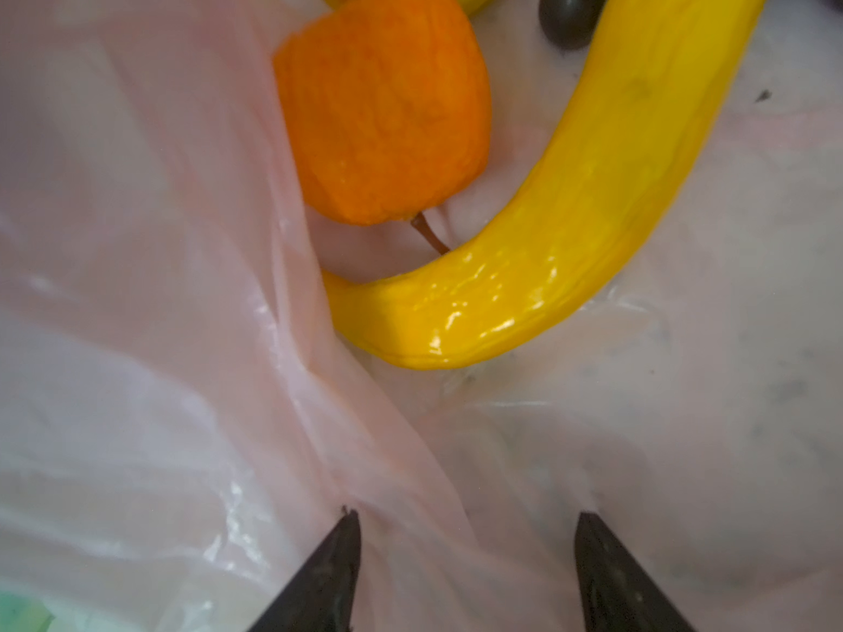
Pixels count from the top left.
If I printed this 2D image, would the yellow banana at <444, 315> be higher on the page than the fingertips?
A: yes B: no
A: yes
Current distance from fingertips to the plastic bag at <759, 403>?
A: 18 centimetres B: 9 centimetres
B: 9 centimetres
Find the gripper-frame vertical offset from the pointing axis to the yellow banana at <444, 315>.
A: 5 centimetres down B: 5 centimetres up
B: 5 centimetres up
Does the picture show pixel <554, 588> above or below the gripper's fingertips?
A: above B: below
B: below
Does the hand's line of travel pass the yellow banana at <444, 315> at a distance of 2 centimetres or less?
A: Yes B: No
B: No
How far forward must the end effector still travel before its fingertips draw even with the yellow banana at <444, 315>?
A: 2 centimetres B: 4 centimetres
A: 2 centimetres
